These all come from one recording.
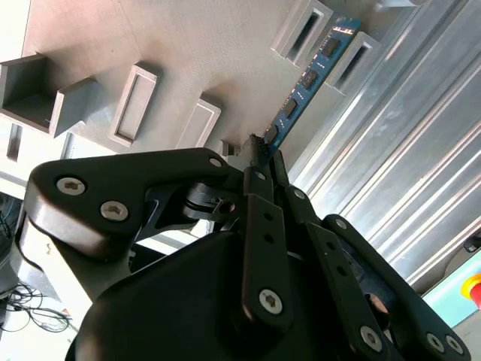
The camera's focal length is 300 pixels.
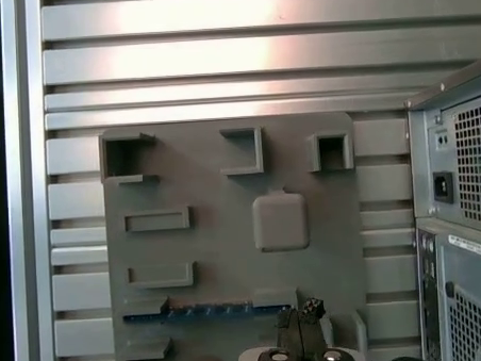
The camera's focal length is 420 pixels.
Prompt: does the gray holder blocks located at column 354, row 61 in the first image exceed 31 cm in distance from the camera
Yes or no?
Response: no

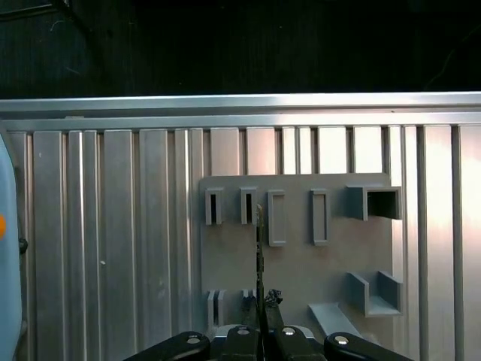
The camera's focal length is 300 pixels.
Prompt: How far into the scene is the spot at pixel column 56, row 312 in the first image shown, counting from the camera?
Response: 145.4 cm

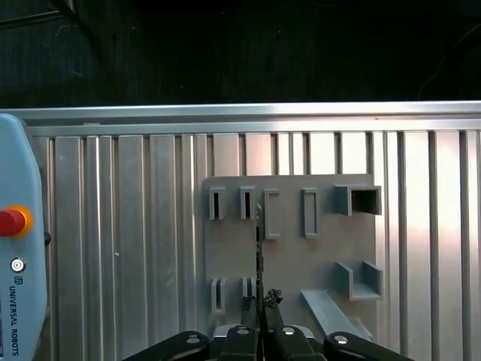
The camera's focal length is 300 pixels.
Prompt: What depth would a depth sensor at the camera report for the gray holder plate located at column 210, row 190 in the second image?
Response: 36.6 cm

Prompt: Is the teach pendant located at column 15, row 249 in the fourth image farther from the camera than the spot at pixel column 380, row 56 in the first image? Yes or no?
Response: yes

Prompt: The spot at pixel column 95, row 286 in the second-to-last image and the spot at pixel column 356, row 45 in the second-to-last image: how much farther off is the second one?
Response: 78.7 cm

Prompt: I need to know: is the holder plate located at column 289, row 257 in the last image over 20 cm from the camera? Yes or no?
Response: yes

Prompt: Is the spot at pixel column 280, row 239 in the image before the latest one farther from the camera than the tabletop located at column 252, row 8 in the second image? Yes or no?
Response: no

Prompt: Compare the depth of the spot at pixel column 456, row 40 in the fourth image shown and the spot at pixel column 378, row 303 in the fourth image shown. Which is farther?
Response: the spot at pixel column 456, row 40 in the fourth image shown

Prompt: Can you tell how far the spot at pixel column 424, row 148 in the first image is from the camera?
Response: 24.1 cm

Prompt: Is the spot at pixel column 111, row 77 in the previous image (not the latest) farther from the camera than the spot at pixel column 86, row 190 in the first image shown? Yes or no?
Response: yes

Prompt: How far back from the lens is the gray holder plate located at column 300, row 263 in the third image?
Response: 32.4 cm

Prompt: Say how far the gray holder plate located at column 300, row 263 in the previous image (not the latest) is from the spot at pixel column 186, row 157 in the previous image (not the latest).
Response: 17.1 cm

